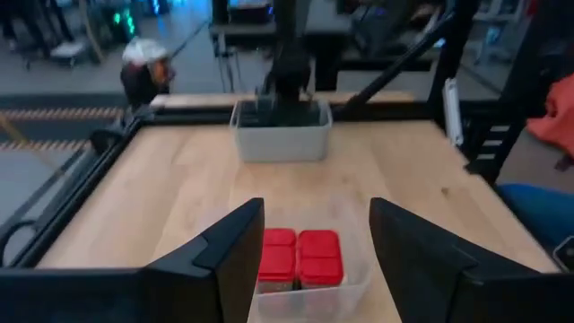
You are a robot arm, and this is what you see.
the red spice box near x=275, y=278 in-plane end effector correction ... 0.02 metres to the left; 0.15 metres down
Up or down in image to aim the fingers at the red lid near x=278, y=257 ... down
remaining stroke from the gripper tips to the red lid near x=278, y=257 ... 0.16 metres
left or right from the gripper to the red lid near x=278, y=257 ... left
